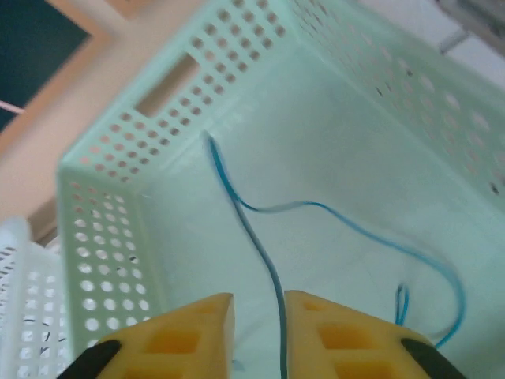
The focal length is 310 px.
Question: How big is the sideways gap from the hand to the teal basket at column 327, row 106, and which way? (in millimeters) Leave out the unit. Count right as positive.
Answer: +56

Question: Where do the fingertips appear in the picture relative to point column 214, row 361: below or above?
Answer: Above

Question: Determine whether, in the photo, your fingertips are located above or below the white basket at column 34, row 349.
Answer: Above

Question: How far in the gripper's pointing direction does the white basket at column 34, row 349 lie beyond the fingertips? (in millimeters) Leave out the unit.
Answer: 65

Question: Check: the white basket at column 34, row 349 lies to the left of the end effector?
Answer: Yes

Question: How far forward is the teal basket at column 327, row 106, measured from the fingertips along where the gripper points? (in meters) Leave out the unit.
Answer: 0.181

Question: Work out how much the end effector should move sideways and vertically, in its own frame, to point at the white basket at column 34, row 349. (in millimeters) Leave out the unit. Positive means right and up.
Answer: (-143, -107)

